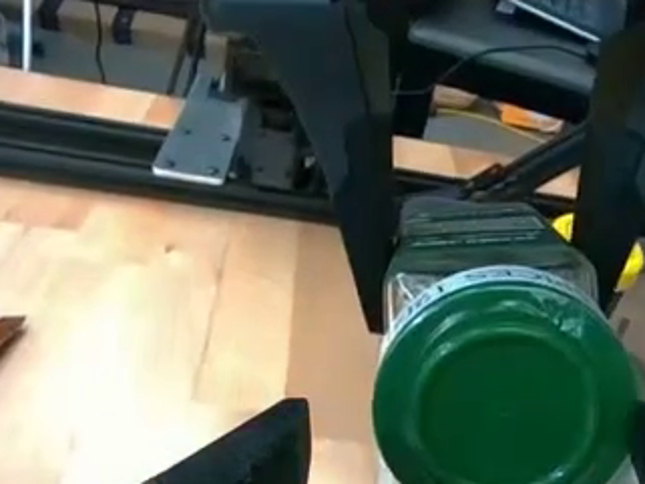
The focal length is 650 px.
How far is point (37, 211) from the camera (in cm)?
43.3
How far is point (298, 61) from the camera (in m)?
0.13
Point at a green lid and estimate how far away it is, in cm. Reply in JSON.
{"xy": [503, 398], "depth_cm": 10.6}
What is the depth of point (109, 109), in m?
0.55
